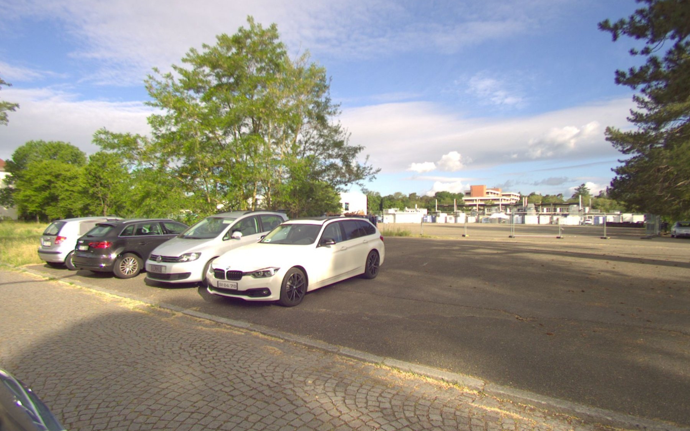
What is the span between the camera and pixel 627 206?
42992mm

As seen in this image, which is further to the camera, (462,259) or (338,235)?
(462,259)

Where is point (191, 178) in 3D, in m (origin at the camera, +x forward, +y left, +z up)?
(17.16, 7.01, 1.64)

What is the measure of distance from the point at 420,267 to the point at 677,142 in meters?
37.9

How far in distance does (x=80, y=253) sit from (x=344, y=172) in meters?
12.7

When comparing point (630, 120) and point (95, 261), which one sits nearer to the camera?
point (95, 261)

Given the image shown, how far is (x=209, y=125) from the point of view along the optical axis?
1558 centimetres

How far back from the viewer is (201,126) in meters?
15.3

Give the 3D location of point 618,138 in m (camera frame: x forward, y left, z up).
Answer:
(39.65, -27.68, 7.61)

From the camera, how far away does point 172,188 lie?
14853 millimetres

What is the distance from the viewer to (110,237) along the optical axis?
29.6 feet

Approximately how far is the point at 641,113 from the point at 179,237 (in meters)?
48.0

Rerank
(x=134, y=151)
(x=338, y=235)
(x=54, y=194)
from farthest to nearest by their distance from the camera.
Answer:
(x=54, y=194) → (x=134, y=151) → (x=338, y=235)

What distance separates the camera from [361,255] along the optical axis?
326 inches

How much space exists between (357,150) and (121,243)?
14.1 metres

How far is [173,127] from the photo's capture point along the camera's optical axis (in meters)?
15.3

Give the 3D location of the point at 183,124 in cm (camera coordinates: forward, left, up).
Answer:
(1486, 639, 352)

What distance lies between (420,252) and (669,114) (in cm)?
3717

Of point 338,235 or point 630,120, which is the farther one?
point 630,120

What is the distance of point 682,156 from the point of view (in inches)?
1450

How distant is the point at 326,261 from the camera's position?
23.6ft

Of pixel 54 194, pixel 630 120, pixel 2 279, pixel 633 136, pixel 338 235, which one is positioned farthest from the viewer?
pixel 54 194

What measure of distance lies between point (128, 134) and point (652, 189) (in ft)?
139
